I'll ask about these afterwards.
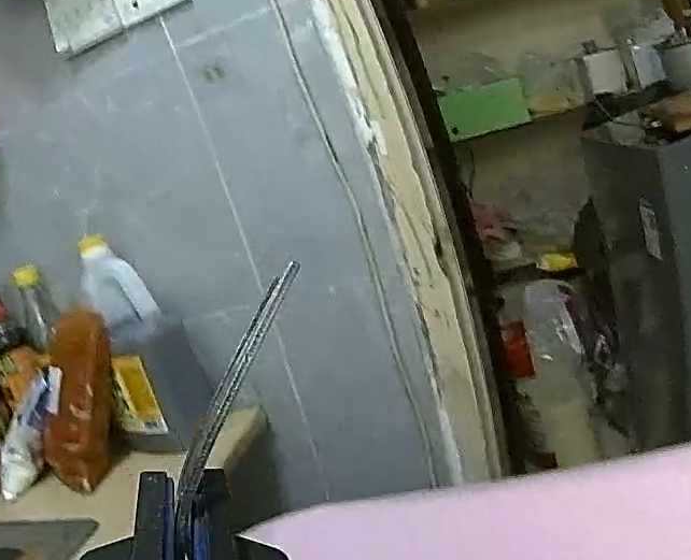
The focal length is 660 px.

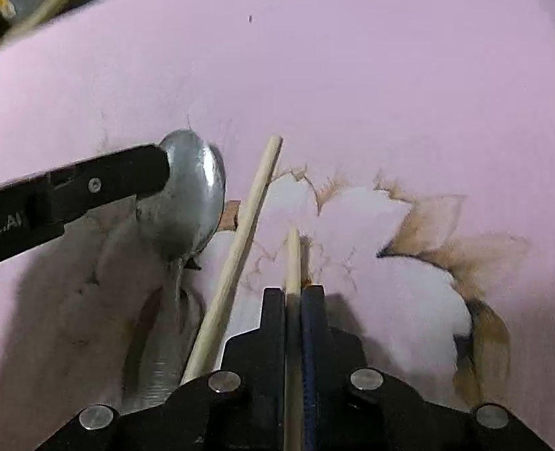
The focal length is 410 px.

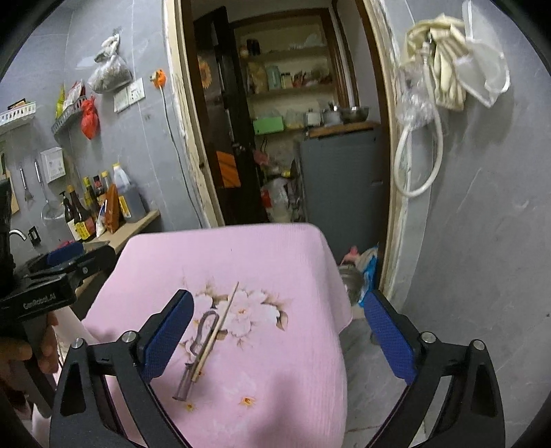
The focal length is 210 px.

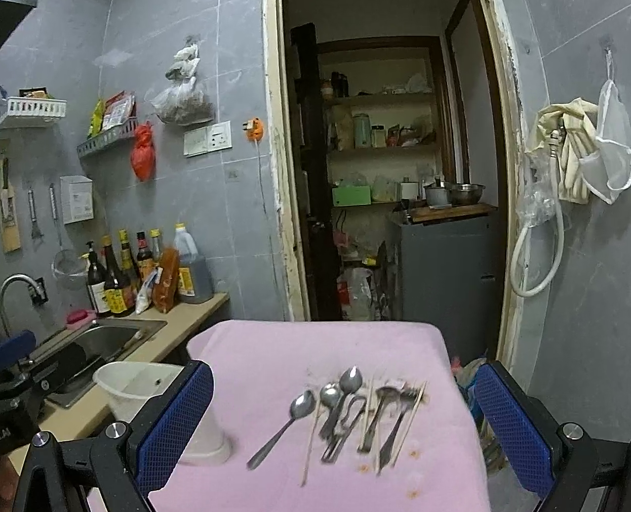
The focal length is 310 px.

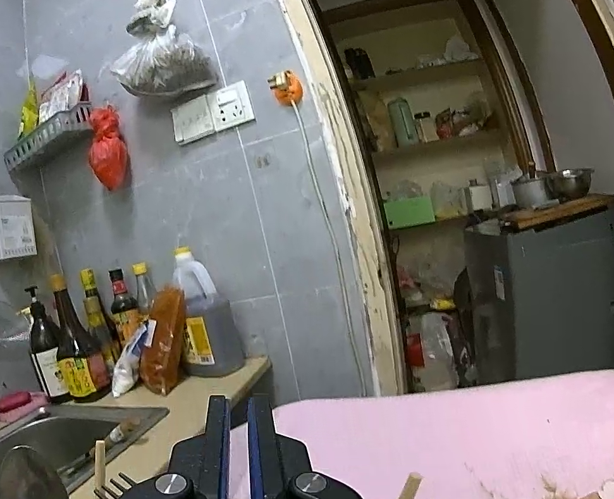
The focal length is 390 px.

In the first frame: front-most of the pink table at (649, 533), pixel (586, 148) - the pink table at (649, 533)
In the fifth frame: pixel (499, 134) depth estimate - 1811 millimetres
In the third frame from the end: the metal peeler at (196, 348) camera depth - 238 millimetres
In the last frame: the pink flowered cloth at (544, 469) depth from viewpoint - 272 millimetres
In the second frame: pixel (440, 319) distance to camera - 117 millimetres
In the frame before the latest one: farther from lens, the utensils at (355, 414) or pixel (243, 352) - pixel (243, 352)
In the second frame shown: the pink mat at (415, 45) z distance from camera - 166 millimetres
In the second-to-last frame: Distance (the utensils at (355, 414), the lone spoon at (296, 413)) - 92 millimetres
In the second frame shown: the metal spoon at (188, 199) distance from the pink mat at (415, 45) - 122 millimetres
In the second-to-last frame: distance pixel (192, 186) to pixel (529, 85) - 1111 millimetres
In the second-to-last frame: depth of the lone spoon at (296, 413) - 437 millimetres
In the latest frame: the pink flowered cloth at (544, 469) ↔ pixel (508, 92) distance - 1872 millimetres
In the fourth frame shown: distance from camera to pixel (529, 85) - 666 millimetres
